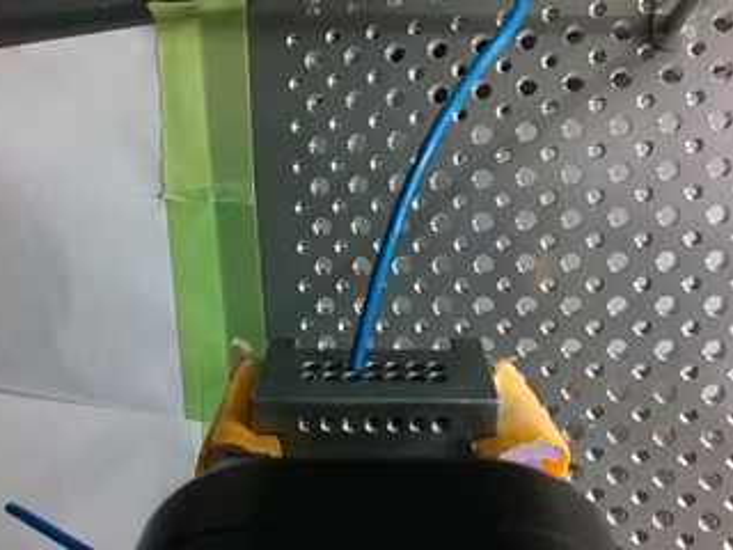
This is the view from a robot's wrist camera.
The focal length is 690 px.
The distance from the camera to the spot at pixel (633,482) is 32.2 centimetres.
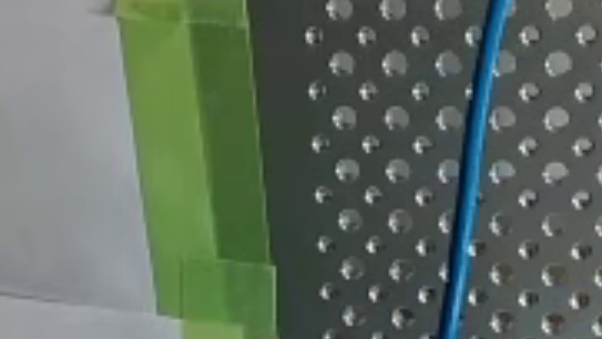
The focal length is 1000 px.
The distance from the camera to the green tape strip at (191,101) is 40.0 centimetres.
